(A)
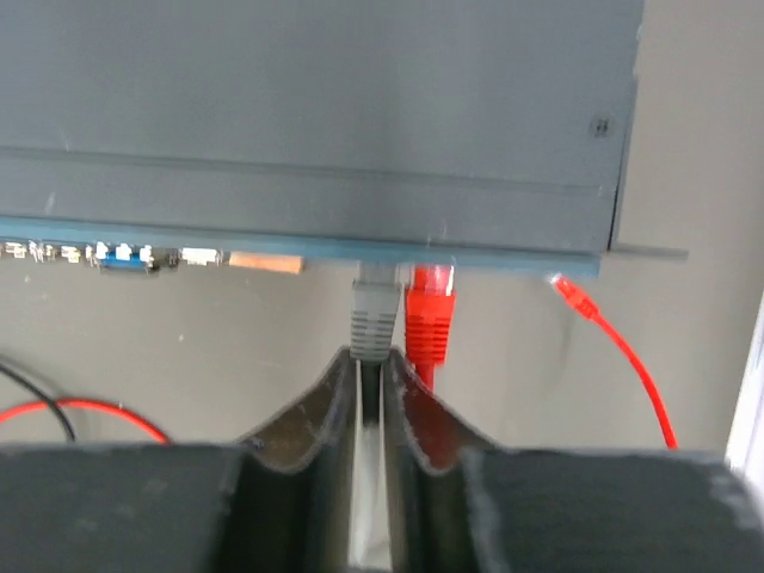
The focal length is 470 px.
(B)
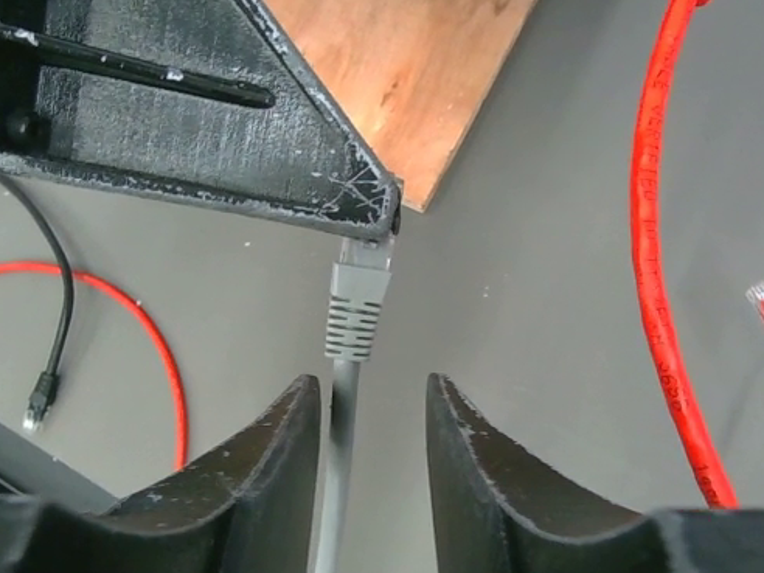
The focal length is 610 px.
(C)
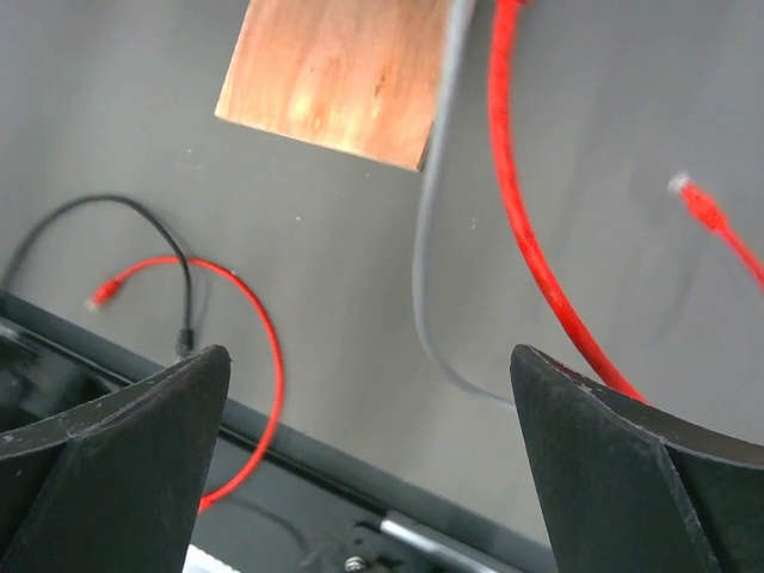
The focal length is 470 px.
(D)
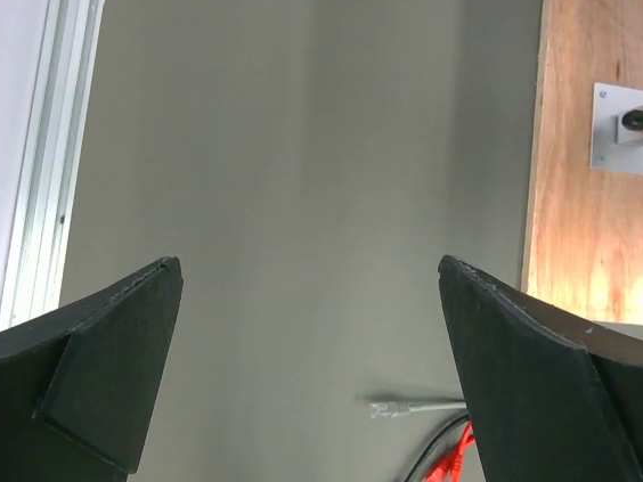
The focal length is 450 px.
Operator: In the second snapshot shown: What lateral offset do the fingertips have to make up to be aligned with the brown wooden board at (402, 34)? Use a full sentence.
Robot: The side offset from the fingertips to the brown wooden board at (402, 34) works out to 0.015 m right.
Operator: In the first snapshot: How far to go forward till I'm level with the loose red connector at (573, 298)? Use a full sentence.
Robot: The forward offset of the loose red connector at (573, 298) from the gripper's fingertips along the gripper's pointing direction is 0.179 m.
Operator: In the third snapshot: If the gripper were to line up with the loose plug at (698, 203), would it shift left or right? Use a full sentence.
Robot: Relative to the end effector, the loose plug at (698, 203) falls on the right.
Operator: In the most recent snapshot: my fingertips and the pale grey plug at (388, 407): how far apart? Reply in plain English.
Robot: Distance from the fingertips to the pale grey plug at (388, 407): 0.377 m.
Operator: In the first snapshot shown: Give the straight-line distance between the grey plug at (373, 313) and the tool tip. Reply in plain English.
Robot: Distance from the fingertips to the grey plug at (373, 313): 0.024 m.
